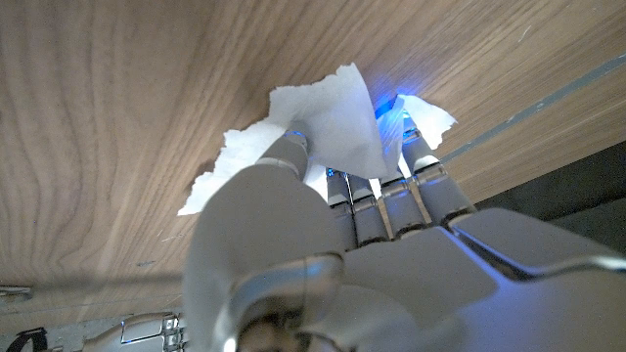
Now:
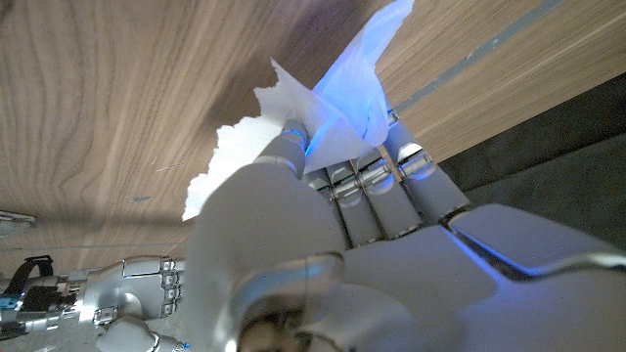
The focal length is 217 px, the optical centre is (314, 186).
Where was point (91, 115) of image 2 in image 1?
[91, 202]
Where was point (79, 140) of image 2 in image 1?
[78, 223]
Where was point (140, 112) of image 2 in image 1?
[145, 196]
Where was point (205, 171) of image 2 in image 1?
hidden
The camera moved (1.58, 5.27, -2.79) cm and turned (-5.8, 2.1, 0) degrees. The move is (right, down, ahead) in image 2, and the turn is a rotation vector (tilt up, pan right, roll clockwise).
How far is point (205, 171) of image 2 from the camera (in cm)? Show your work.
Same point in image 1: hidden, so can't triangulate
Estimated depth ≈ 30.7 cm
